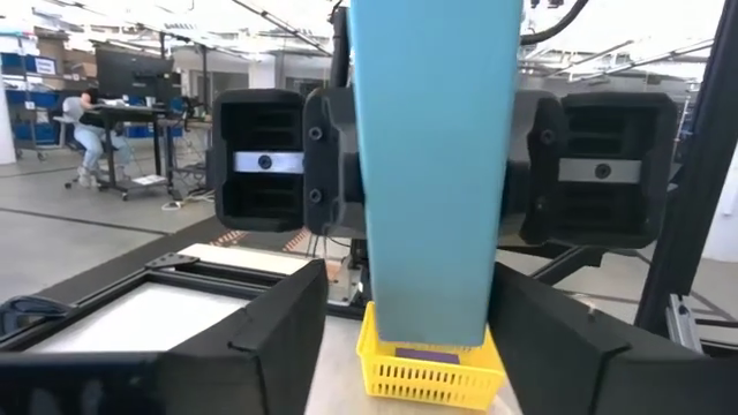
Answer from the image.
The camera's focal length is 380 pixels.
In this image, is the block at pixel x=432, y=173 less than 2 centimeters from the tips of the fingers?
no

